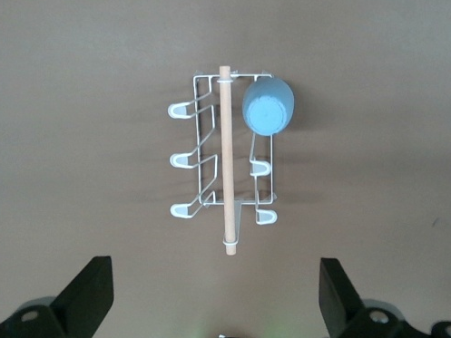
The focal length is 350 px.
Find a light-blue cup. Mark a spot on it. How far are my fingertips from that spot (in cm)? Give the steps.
Where the fingertips would meet: pixel (215, 278), depth ~ 16.4 cm
Light-blue cup: pixel (268, 101), depth ~ 44.2 cm
Forward = object depth - fingertip depth = 44.2 - 16.4 = 27.8 cm
Right of the fingertips ~ 4.8 cm
Down from the fingertips ~ -11.9 cm
Straight-line distance = sqrt(forward**2 + right**2 + down**2) = sqrt(27.8**2 + 4.8**2 + (-11.9)**2) = 30.6 cm
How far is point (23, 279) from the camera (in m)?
0.705
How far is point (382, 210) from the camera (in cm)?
63.6
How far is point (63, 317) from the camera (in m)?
0.113
